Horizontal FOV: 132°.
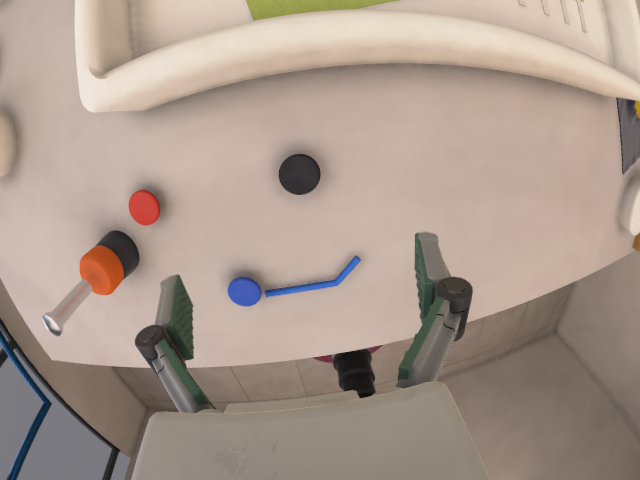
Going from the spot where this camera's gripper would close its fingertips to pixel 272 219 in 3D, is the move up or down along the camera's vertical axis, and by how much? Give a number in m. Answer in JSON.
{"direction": "up", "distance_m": 0.049}

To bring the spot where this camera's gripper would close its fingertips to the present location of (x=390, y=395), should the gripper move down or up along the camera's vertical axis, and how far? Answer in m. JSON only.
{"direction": "down", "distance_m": 0.016}

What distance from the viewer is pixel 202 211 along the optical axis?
0.39 m

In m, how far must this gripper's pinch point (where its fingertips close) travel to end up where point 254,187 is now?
0.26

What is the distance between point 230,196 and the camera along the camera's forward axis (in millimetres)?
386

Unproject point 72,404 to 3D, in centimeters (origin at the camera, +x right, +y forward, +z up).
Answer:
(-166.1, 108.2, -110.4)

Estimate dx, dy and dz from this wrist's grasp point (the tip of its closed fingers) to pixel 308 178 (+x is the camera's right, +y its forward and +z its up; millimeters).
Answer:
(-2, 202, 100)

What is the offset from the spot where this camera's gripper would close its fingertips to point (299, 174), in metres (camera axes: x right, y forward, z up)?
(-0.014, 0.199, 0.105)

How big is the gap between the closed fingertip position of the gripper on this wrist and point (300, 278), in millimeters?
302

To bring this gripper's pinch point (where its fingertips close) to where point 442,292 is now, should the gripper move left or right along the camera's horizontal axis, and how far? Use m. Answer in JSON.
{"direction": "right", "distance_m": 0.062}

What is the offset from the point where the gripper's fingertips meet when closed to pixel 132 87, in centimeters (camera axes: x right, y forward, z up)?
(-17.3, 4.4, 17.0)

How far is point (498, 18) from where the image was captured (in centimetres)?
25.6

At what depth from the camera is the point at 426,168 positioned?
1.289 ft

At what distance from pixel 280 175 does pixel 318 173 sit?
5.0 cm

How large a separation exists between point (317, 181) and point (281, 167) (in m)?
0.05

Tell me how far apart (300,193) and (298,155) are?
51 millimetres

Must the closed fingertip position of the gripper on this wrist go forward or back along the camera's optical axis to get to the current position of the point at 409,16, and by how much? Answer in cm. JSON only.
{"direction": "forward", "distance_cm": 3.7}

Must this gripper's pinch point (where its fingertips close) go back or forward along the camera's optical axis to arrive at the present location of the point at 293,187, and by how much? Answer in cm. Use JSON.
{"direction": "forward", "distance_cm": 20.6}

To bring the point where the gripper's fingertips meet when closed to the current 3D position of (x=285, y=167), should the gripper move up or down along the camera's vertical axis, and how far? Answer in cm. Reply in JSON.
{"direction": "up", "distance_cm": 11.3}

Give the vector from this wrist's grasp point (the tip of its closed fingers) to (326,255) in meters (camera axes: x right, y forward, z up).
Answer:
(0.023, 0.284, -0.006)
